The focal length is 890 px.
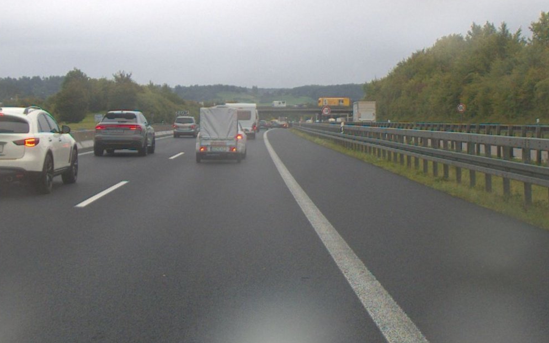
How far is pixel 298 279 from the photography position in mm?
8622

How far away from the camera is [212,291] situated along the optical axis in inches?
312

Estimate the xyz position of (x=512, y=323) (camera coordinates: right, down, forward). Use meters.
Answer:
(1.77, 1.08, 6.71)

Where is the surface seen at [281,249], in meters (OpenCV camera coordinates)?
(0.08, 0.86, 10.41)

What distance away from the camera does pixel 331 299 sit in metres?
7.67

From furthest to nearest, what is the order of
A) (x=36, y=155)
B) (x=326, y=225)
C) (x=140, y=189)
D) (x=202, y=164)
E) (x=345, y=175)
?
(x=202, y=164) → (x=345, y=175) → (x=140, y=189) → (x=36, y=155) → (x=326, y=225)

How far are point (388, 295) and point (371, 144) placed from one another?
1066 inches

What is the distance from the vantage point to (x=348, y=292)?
797 cm

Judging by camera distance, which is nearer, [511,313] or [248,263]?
[511,313]

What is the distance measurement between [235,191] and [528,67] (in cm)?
6056

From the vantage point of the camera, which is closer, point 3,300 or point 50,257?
point 3,300

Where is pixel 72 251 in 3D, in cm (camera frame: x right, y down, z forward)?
(-234, 87, 1032)

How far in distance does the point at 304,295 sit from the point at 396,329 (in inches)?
51.8

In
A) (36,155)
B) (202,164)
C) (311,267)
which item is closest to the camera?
(311,267)

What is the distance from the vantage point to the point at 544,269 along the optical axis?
920 centimetres

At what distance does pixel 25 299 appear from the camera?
299 inches

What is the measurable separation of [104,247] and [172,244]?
0.81 m

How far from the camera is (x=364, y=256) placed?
10.1 meters

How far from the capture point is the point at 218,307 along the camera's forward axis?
7260 mm

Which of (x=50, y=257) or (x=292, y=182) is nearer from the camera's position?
(x=50, y=257)

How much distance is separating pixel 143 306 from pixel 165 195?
1030 cm

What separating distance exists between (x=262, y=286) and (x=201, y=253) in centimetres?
189

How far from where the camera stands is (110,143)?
33795mm
